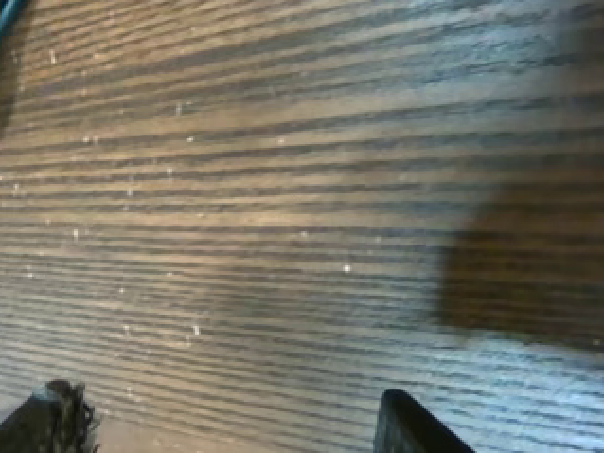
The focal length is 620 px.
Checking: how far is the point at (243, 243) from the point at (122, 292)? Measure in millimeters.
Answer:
40
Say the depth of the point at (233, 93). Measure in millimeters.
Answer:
115
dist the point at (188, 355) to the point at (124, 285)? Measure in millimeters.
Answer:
23
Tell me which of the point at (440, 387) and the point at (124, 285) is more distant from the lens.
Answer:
point at (124, 285)
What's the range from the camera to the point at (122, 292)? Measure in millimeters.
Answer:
148
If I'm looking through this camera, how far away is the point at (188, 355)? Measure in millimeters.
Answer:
145
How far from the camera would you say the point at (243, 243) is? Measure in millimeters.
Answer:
126
